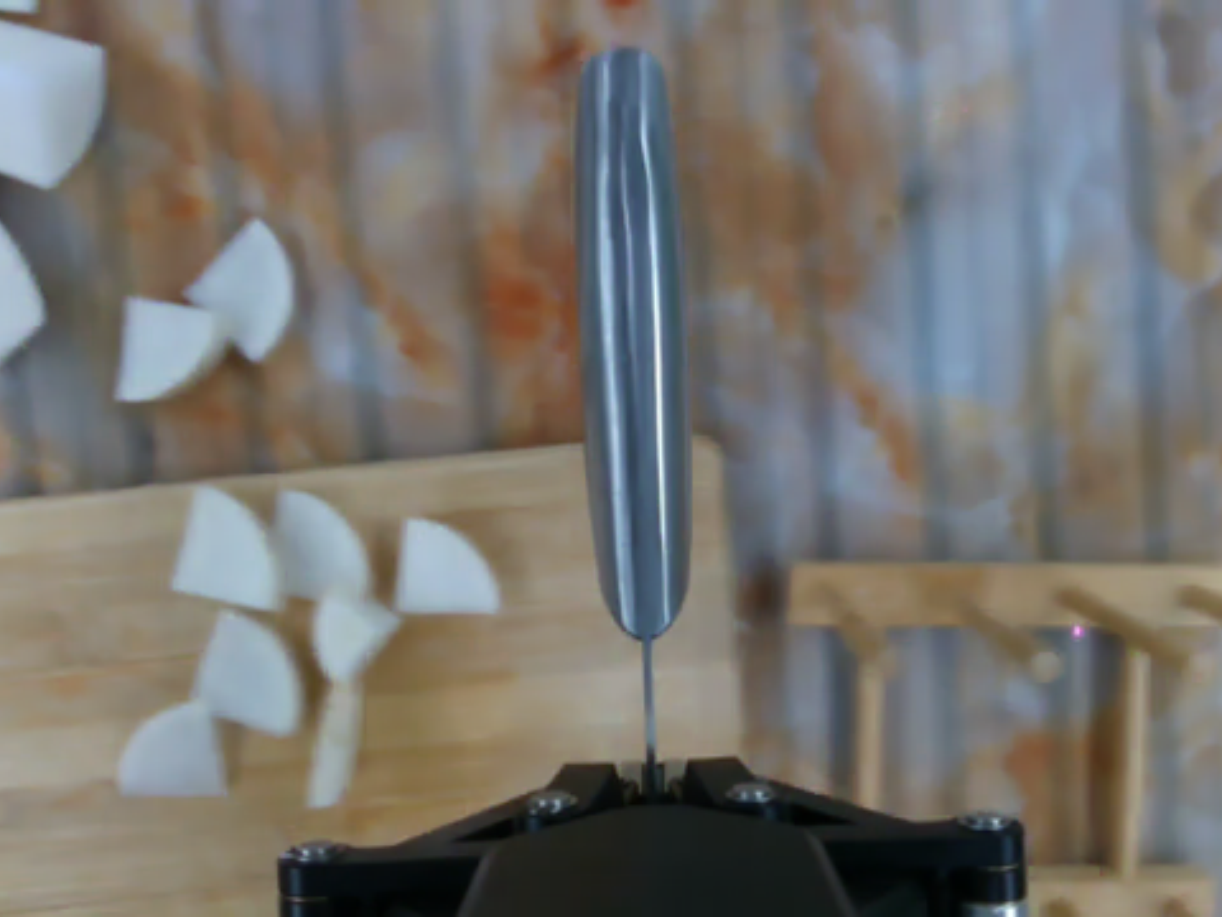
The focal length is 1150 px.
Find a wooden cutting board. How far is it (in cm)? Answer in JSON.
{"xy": [21, 638], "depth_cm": 39.5}
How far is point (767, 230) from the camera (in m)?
0.41
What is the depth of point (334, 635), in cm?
38.0
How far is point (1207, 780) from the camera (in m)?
0.43
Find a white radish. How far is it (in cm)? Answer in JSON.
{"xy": [225, 559], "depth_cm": 38.4}
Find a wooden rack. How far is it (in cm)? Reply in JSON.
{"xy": [1146, 602], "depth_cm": 41.2}
